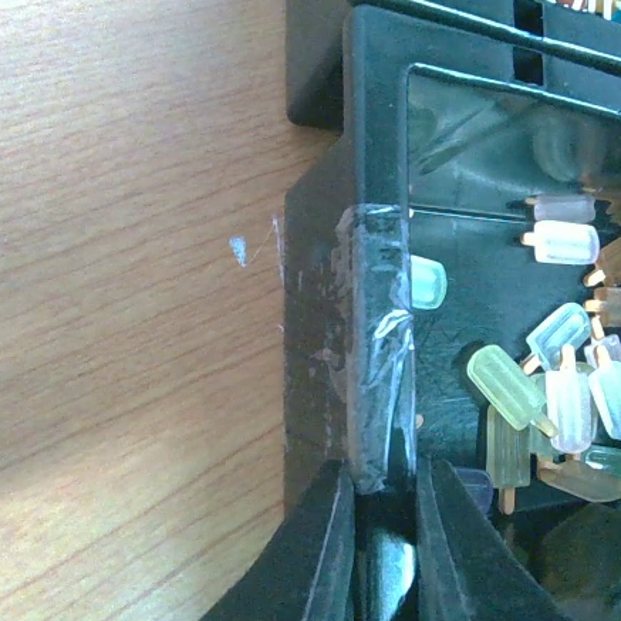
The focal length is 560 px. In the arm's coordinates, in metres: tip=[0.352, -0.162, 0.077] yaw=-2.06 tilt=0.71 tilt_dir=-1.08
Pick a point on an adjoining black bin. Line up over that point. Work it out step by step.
Adjoining black bin: pixel (449, 142)
Going straight down, the gripper lands at: (386, 495)
Error right in the image ≈ 0.026 m
Error up in the image ≈ 0.076 m
Image right, in the arm's axes = (cos(yaw), sin(yaw)) = (cos(-2.06), sin(-2.06)) = (-0.470, -0.883)
Image up, in the arm's axes = (-sin(yaw), cos(yaw)) = (0.883, -0.470)
Move = error right · image right + error up · image up = 0.026 · (-0.470, -0.883) + 0.076 · (0.883, -0.470) = (0.055, -0.059) m
Target = tip + move = (0.352, -0.162) + (0.055, -0.059) = (0.407, -0.221) m
Distance to move = √(0.055² + (-0.059)²) = 0.081 m
Lined up before the move (within 0.02 m)? 0.081 ≥ 0.02, so no
